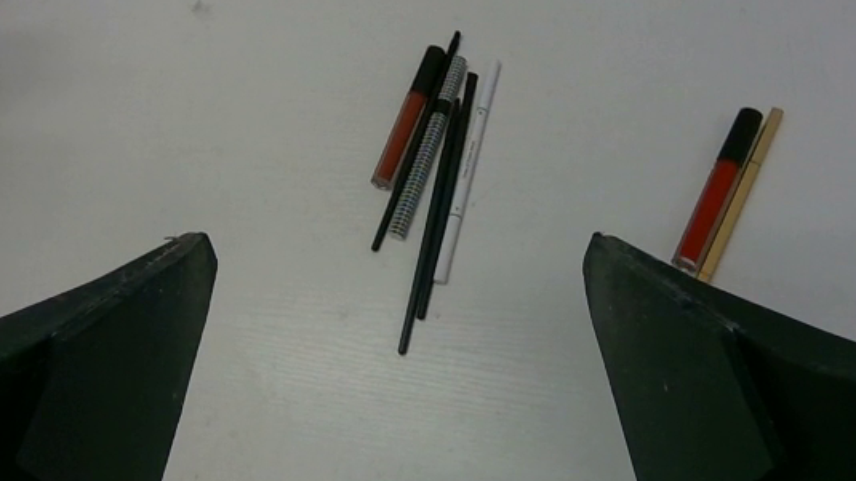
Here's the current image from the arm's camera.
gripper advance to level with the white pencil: 20.6 cm
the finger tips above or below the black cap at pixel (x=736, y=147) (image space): below
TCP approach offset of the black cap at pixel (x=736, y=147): 15.1 cm
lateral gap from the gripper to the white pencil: right: 5.4 cm
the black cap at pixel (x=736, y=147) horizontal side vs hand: right
